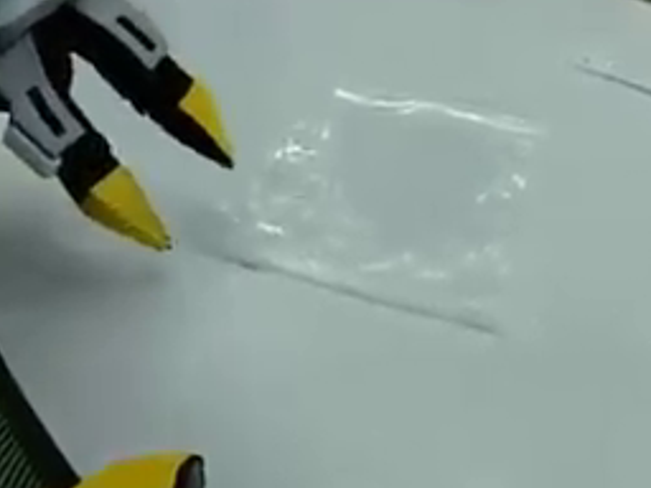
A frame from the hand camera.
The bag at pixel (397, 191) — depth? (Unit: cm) 33.2 cm
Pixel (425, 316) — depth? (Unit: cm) 24.9 cm
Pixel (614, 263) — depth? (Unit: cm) 27.4 cm
